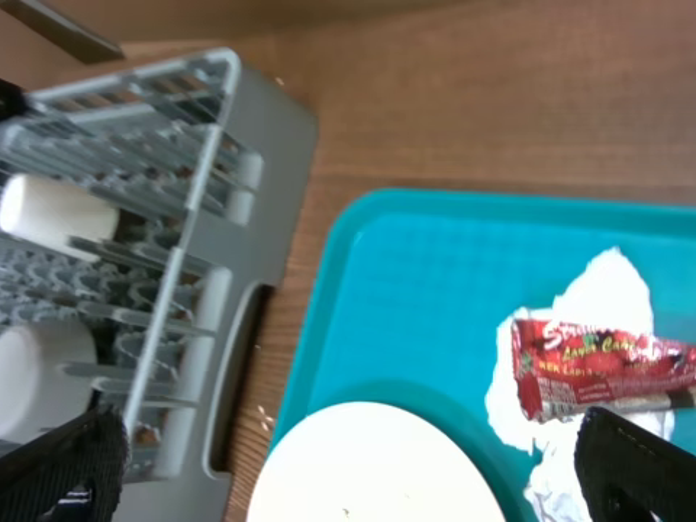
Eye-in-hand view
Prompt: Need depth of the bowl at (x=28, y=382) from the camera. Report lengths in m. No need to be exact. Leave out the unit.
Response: 0.38

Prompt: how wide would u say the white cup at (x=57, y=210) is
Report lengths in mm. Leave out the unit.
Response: 62

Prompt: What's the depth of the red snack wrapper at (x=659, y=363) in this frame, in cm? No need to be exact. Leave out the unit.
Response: 23

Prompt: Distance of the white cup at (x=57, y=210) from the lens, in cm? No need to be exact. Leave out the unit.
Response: 43

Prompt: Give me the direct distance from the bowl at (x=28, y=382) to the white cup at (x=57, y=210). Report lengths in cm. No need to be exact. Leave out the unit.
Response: 15

